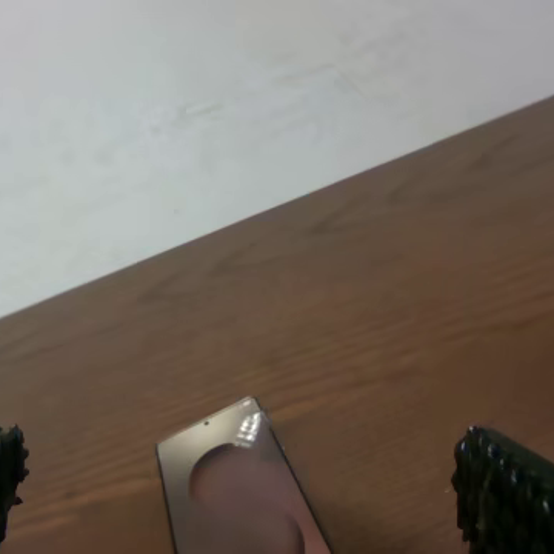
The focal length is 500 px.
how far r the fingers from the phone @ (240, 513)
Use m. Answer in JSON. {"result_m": 0.209}
